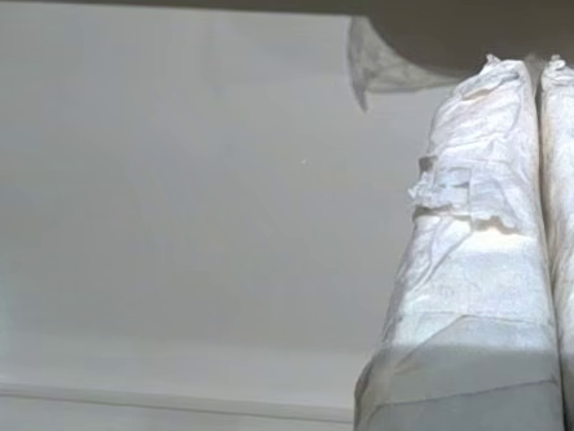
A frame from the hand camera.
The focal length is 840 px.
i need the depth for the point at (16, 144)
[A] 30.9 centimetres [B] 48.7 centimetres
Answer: B
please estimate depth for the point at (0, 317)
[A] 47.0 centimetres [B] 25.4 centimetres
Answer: A
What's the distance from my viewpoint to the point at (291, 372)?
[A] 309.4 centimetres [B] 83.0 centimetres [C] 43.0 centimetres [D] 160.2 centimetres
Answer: C
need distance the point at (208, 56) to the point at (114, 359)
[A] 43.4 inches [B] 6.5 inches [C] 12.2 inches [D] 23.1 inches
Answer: B
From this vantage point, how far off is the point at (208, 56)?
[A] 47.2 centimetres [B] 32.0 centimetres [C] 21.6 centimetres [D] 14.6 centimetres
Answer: A
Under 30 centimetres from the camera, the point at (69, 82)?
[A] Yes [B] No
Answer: B
